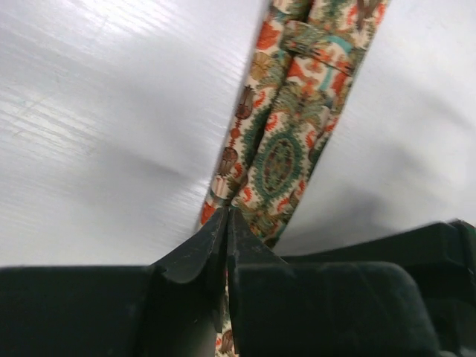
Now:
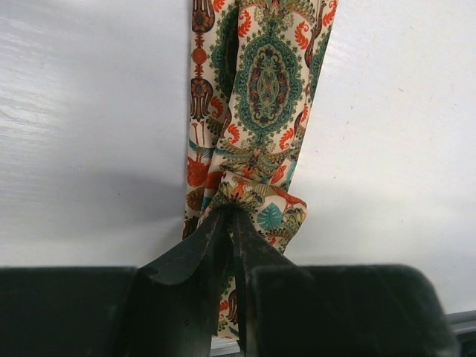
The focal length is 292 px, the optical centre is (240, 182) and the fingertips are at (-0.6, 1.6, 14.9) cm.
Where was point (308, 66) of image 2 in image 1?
[309, 158]
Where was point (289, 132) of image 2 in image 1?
[285, 200]
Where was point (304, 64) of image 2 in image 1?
[306, 157]
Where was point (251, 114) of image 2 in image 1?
[262, 183]
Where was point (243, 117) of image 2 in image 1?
[257, 184]
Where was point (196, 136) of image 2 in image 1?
[217, 187]
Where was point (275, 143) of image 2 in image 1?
[274, 207]
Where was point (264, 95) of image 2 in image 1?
[273, 171]
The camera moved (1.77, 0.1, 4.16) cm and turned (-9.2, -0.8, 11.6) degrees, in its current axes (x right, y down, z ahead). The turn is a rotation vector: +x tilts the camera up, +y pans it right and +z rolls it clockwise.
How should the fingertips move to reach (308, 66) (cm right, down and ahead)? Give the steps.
In image 1: (309, 158)
Lens distortion: small
Corrected for the turn = (309, 158) rotated by (9.2, 0.8, -11.6) degrees = (304, 95)
Shift in y = 95 - 66 = 29 px
Pixels from centre = 95 - 182 = -87 px
Depth = (focal length * move down - pixels from centre * move ahead) / shift = (292 * 0.1 - (-87) * 4.16) / 29 = (29.2 - (-361.92)) / 29 = 391.12 / 29 = 13.5 cm
Right of the camera = (x - centre x) * depth / focal length = (308 - 240) * 13.5 / 292 = 3.1 cm
Down from the camera = (y - centre y) * depth / focal length = (66 - 182) * 13.5 / 292 = -5.4 cm
Offset = (right, down, depth) - fingertips = (3.1, -5.4, 13.5) - (-0.6, 1.6, 14.9) = (3.7, -7.0, -1.4) cm
Would closing now pinch that exact spot? no
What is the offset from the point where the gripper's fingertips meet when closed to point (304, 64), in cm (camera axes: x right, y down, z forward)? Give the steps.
In image 1: (306, 157)
Lens distortion: small
Corrected for the turn = (306, 157) rotated by (9.2, 0.8, -11.6) degrees = (301, 95)
Shift in y = 95 - 64 = 31 px
Pixels from centre = 95 - 182 = -87 px
Depth = (focal length * move down - pixels from centre * move ahead) / shift = (292 * 0.1 - (-87) * 4.16) / 31 = (29.2 - (-361.92)) / 31 = 391.12 / 31 = 12.6 cm
Right of the camera = (x - centre x) * depth / focal length = (304 - 240) * 12.6 / 292 = 2.8 cm
Down from the camera = (y - centre y) * depth / focal length = (64 - 182) * 12.6 / 292 = -5.1 cm
Offset = (right, down, depth) - fingertips = (2.8, -5.1, 12.6) - (-0.6, 1.6, 14.9) = (3.4, -6.7, -2.3) cm
Would closing now pinch that exact spot? no
